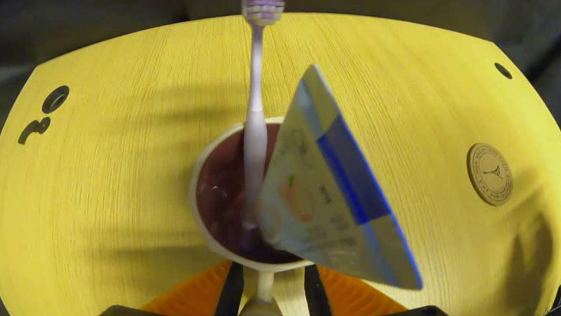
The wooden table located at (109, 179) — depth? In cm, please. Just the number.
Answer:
18.4
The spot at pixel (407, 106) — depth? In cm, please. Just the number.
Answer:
25.4
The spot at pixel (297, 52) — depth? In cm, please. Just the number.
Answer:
27.7
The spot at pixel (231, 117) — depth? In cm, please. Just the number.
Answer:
22.6
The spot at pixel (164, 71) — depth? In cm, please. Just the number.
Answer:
24.8
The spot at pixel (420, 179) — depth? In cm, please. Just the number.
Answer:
21.2
